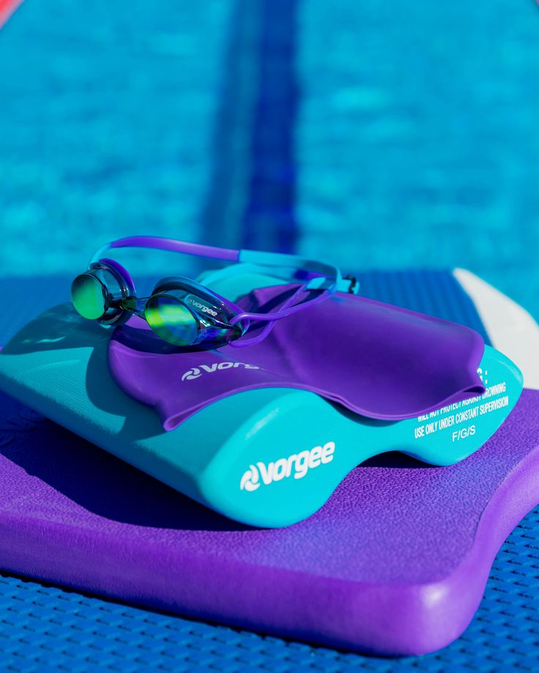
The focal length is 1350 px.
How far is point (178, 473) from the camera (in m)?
0.775
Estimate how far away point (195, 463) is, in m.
0.766
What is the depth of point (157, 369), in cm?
83.9
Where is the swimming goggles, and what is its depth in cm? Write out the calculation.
Pixel: (192, 298)
Edges: (71, 293), (354, 291)
Size in pixels = sqrt((354 - 71)**2 + (293 - 291)**2) = 283 px
Actual size ~ 18.8 cm
Depth = focal length * actual size / size in pixels = 1350 * 18.8 / 283 = 89.7 cm
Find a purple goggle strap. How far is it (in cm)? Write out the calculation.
Pixel: (247, 256)
Edges: (104, 245), (348, 289)
Size in pixels = sqrt((348 - 104)**2 + (289 - 245)**2) = 248 px
Actual size ~ 18.2 cm
Depth = focal length * actual size / size in pixels = 1350 * 18.2 / 248 = 99.1 cm
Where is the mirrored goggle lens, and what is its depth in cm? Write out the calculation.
Pixel: (171, 320)
Edges: (148, 299), (195, 341)
Size in pixels = sqrt((195 - 148)**2 + (341 - 299)**2) = 63 px
Actual size ~ 4.0 cm
Depth = focal length * actual size / size in pixels = 1350 * 4.0 / 63 = 85.7 cm
